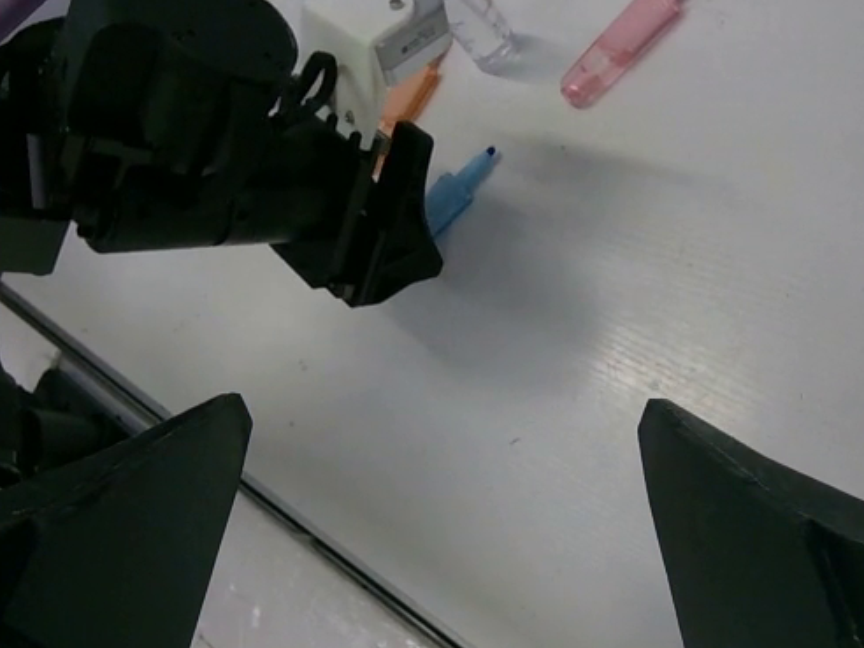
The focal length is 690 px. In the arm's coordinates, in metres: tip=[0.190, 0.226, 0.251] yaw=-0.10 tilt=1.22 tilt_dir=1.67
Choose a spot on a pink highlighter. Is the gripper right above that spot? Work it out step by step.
Pink highlighter: at (655, 6)
Spot straight below the gripper: (672, 486)
Error right in the image ≈ 0.017 m, ignoring height (the point only appears left of the landing spot because of the viewpoint)
Error up in the image ≈ 0.275 m
Image right, in the arm's axes = (cos(yaw), sin(yaw)) = (cos(-0.10), sin(-0.10)) = (0.995, -0.100)
Image up, in the arm's axes = (-sin(yaw), cos(yaw)) = (0.100, 0.995)
Move = error right × image right + error up × image up = 0.017 × (0.995, -0.100) + 0.275 × (0.100, 0.995) = (0.044, 0.272) m
New position = tip + move = (0.190, 0.226) + (0.044, 0.272) = (0.234, 0.498) m
Length of the move = √(0.044² + 0.272²) = 0.276 m
Lined up (within 0.02 m)? 0.276 ≥ 0.02, so no
